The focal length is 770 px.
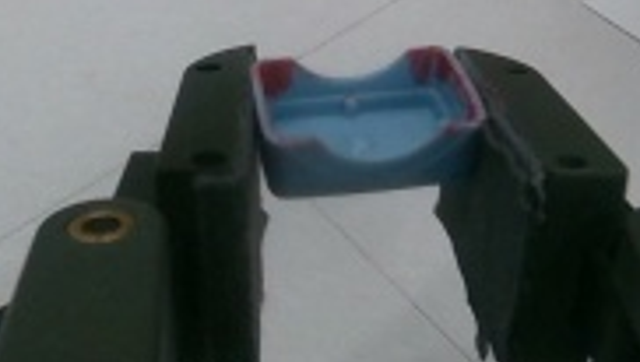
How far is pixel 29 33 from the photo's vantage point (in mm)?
200

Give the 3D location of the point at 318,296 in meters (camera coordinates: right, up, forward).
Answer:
(0.000, -0.023, 0.154)

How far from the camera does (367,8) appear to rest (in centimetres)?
20.2

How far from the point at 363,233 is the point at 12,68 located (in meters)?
0.10

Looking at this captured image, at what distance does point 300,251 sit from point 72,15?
3.78 inches

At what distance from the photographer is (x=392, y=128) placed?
88 millimetres

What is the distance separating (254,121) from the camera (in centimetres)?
9.0

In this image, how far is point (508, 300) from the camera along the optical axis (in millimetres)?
86

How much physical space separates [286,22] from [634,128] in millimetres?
89

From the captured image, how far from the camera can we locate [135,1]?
0.21 m

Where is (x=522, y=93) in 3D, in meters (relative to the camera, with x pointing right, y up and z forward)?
(0.024, 0.010, 0.091)

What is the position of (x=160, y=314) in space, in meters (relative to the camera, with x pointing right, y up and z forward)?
(-0.014, -0.011, 0.065)

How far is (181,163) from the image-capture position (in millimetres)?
80

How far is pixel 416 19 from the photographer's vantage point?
7.86 inches

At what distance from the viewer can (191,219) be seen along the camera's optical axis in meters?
0.08

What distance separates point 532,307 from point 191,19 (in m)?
0.14
